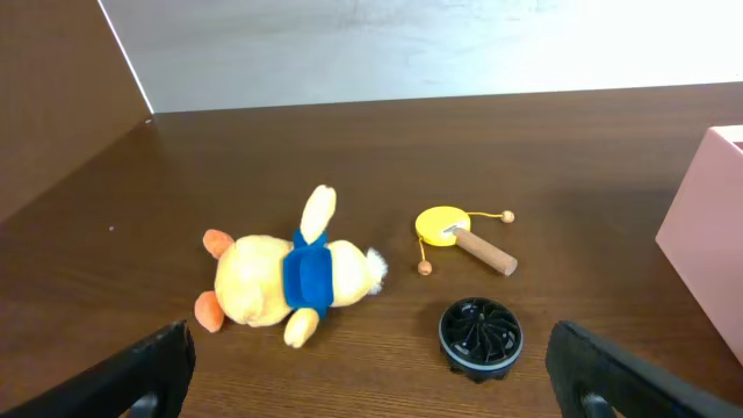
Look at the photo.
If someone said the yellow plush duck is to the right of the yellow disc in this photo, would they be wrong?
Yes
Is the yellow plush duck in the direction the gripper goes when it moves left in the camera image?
Yes
